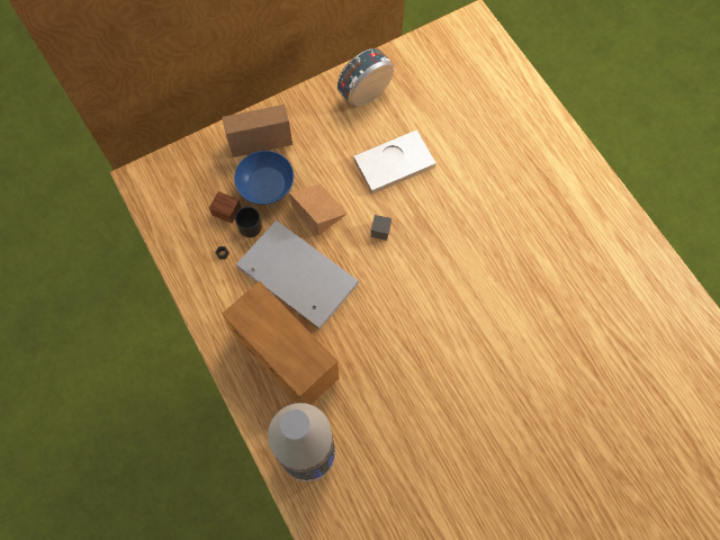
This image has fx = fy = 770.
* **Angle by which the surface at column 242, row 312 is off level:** 0 degrees
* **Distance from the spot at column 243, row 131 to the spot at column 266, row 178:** 7.7 cm
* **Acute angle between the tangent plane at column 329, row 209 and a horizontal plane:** 37 degrees
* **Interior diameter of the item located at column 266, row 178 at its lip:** 8.2 cm
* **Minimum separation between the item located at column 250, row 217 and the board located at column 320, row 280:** 0.9 cm
